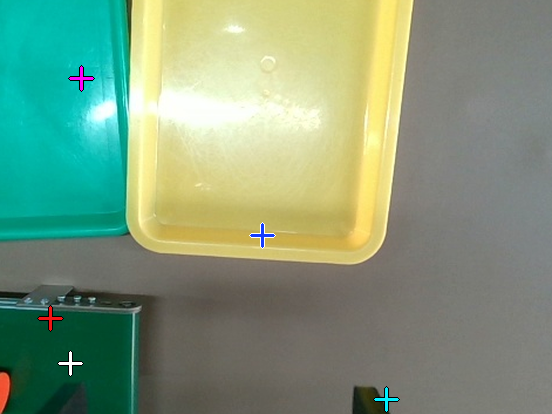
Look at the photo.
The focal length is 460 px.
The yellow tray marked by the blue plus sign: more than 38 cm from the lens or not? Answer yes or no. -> yes
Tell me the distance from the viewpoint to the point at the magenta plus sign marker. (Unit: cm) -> 45.4 cm
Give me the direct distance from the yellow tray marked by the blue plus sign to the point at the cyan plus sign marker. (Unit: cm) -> 24.6 cm
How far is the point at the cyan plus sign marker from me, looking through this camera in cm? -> 52.6 cm
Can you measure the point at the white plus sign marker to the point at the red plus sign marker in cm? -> 4.8 cm
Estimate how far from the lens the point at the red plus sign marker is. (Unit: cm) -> 41.2 cm
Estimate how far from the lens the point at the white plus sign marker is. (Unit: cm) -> 41.9 cm
